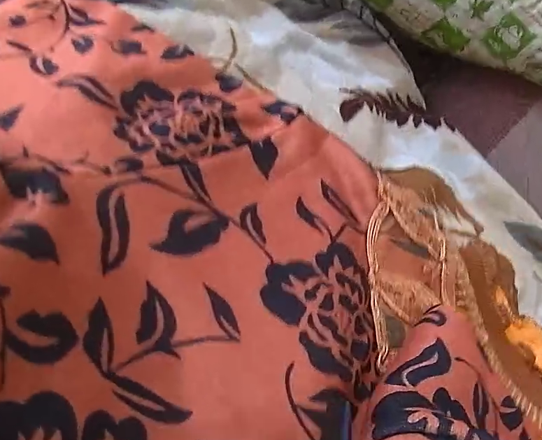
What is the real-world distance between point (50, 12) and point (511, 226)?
37.7 cm

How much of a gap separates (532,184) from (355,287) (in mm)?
329

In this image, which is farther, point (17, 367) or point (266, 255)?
point (266, 255)

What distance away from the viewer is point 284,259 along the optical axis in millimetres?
168

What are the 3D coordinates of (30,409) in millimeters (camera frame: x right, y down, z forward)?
(-67, 45, 94)

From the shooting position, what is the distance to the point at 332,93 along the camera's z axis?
30.5cm

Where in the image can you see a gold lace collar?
(424, 250)

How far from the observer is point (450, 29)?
0.351m

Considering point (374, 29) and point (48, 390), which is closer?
point (48, 390)

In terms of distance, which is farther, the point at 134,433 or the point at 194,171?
the point at 194,171

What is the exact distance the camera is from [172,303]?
0.136 m

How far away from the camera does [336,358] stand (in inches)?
5.80

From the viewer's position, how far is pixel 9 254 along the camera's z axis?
114 millimetres

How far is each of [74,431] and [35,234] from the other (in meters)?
0.061

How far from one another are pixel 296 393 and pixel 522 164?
1.263ft

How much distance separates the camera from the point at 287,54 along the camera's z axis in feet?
1.021

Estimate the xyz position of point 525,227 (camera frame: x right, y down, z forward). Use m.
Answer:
(0.220, 0.000, 0.330)

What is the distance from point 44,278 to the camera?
117mm
